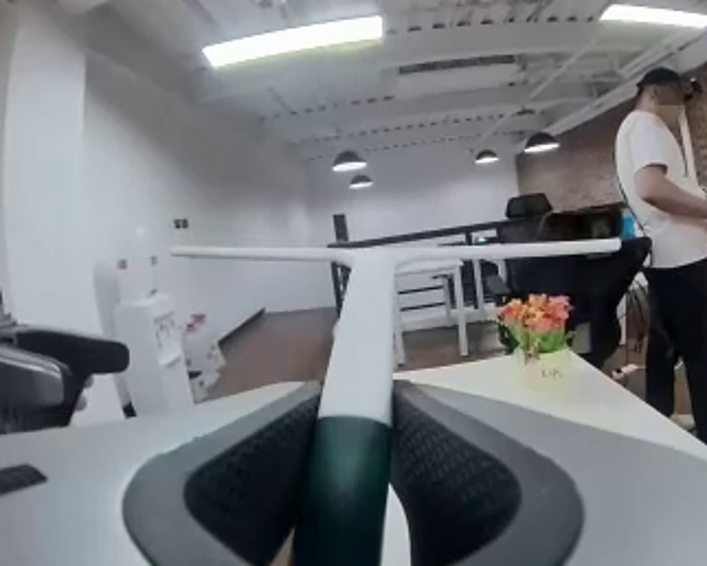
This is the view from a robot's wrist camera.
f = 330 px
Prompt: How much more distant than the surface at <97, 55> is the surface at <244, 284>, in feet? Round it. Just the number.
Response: 8

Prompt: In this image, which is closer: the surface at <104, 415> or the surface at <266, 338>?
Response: surface at <104, 415>

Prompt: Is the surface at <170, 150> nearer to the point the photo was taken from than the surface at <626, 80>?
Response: Yes.

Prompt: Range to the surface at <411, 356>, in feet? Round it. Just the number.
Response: 9

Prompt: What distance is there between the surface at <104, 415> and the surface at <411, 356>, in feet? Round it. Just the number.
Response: 7

